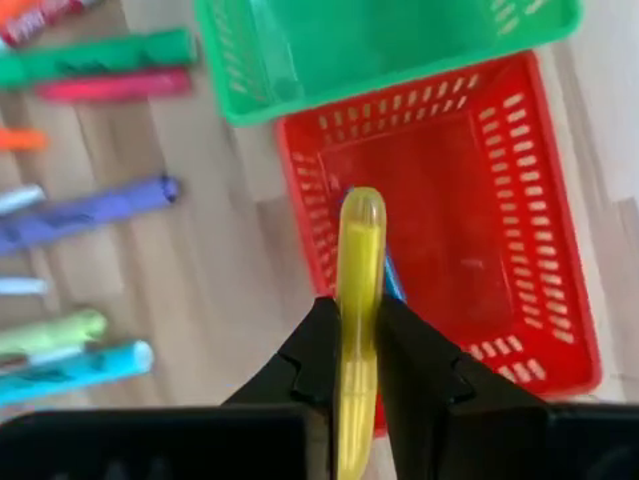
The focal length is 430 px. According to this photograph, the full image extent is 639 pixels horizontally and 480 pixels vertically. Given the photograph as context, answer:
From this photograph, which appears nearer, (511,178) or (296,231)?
(511,178)

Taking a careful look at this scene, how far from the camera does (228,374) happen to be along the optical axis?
26.0 centimetres

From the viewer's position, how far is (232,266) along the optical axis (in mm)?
253

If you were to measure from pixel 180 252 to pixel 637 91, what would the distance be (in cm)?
26.9

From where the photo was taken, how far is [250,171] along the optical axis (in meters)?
0.247

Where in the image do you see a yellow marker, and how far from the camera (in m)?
(360, 288), 0.099 m

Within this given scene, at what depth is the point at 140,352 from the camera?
251mm

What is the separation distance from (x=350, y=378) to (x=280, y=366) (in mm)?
37

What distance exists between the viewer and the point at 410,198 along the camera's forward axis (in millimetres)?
240

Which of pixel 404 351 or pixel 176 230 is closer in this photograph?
pixel 404 351

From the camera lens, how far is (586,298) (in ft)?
0.616

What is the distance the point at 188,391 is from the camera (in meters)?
0.262

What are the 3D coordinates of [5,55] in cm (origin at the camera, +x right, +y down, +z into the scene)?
(-17.7, -10.4, 23.9)

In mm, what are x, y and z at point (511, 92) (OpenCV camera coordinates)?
(87, -66, 194)

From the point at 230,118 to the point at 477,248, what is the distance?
0.150 meters

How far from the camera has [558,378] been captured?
0.655ft

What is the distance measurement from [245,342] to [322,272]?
0.298ft

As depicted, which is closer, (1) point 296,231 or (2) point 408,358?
(2) point 408,358

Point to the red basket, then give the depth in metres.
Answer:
(551,279), 0.205 metres
